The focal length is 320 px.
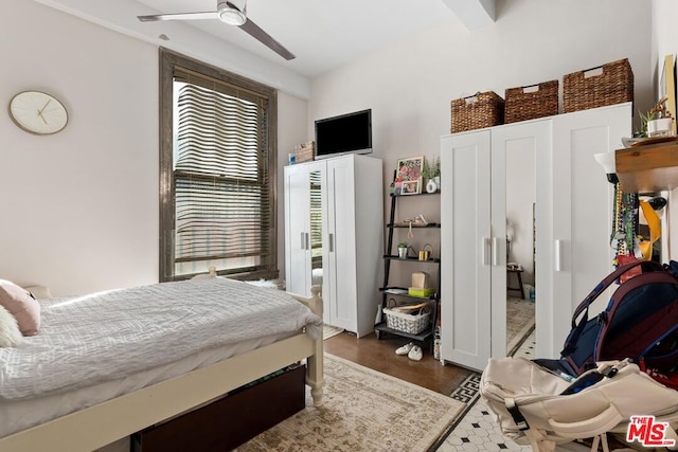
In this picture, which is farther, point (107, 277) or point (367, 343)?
point (367, 343)

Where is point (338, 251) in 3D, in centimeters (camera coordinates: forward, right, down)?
(356, -1, 28)

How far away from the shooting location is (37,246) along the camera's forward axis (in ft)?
8.04

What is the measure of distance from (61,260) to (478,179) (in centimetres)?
336

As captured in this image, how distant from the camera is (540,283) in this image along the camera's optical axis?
2291 millimetres

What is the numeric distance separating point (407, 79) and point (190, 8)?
220 cm

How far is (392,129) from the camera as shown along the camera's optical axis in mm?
3648

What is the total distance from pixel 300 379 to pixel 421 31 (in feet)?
11.4

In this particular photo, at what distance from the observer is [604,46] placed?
2422mm

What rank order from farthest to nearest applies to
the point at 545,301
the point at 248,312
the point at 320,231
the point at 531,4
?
the point at 320,231 → the point at 531,4 → the point at 545,301 → the point at 248,312

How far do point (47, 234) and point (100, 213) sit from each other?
383 mm

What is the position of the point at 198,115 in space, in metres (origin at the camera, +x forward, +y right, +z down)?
(3.39, -1.47, -1.15)

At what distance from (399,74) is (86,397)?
12.1 feet

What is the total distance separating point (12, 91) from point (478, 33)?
12.6ft

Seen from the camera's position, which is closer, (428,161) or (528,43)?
(528,43)

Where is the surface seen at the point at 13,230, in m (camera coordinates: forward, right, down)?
(2.35, -2.36, 0.03)

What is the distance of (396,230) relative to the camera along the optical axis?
144 inches

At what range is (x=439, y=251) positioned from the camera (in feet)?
10.9

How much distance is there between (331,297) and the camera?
3668 mm

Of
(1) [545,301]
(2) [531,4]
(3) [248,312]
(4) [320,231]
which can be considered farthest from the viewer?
(4) [320,231]

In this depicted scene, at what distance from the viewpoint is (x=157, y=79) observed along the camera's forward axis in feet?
10.1

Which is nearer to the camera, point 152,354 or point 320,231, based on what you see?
point 152,354

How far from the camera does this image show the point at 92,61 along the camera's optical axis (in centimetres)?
271
